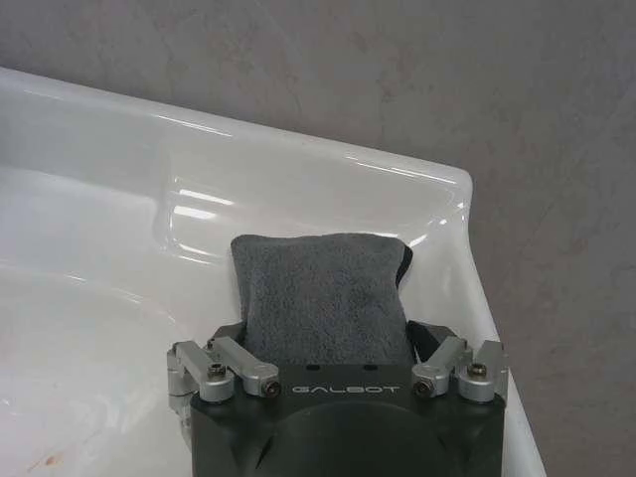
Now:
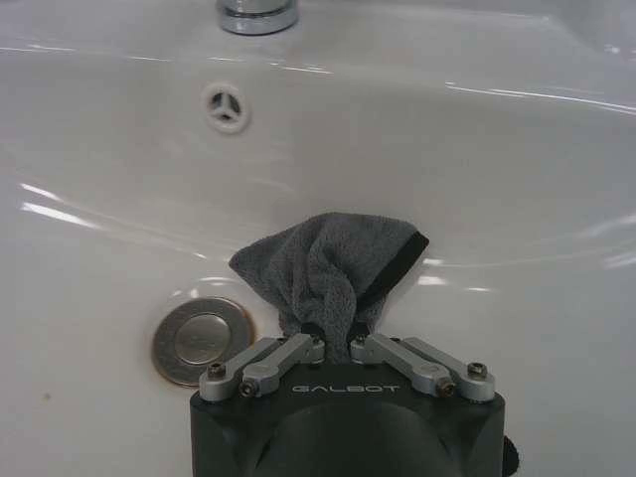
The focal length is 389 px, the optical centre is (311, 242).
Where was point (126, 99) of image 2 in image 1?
out of view
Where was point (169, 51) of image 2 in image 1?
out of view
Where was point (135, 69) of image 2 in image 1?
out of view
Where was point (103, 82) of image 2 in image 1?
out of view
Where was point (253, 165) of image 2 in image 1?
out of view
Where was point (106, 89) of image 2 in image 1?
out of view
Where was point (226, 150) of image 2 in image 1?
out of view
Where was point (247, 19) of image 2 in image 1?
out of view
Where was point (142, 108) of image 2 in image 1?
out of view
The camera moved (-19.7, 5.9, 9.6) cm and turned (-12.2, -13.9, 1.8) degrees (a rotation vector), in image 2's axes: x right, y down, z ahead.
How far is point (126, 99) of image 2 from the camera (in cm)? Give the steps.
In image 1: out of view, so can't triangulate
Depth ~ 24.8 cm
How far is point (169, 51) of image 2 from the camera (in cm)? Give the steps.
In image 1: out of view, so can't triangulate
Depth ~ 23.1 cm
